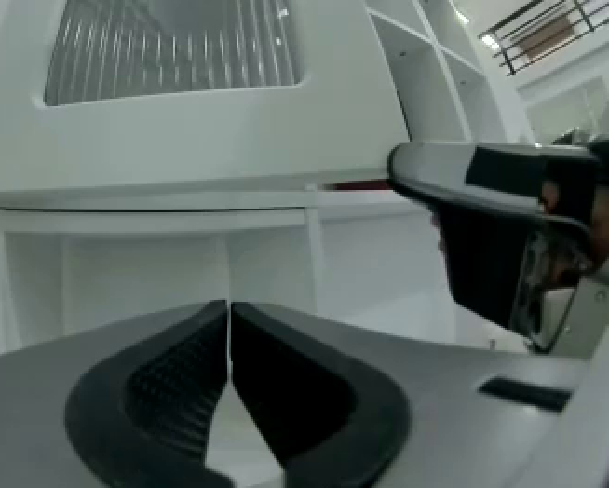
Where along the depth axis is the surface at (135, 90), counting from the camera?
Approx. 142 millimeters.
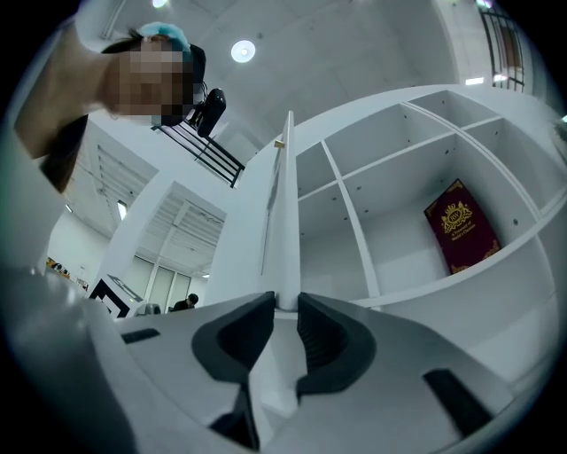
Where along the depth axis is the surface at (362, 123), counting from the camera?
Approx. 454 millimeters.
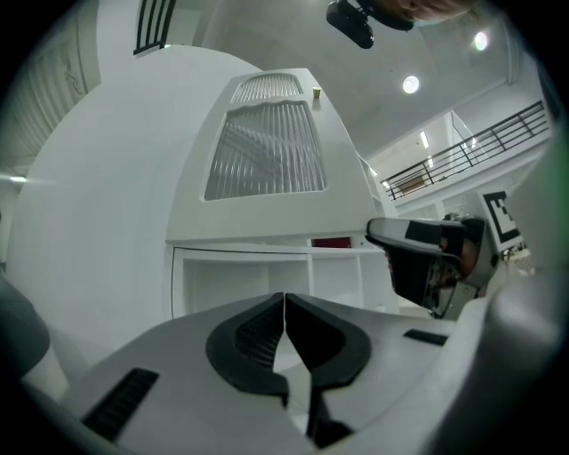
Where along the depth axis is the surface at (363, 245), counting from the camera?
Approx. 581 millimeters.
